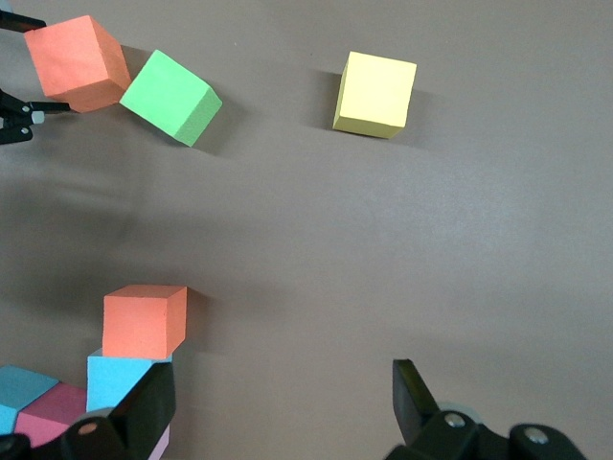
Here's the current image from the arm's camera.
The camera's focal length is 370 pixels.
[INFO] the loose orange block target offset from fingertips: 198 millimetres left, 193 millimetres up, 196 millimetres forward
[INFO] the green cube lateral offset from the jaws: 114 millimetres left
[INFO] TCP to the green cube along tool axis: 195 millimetres
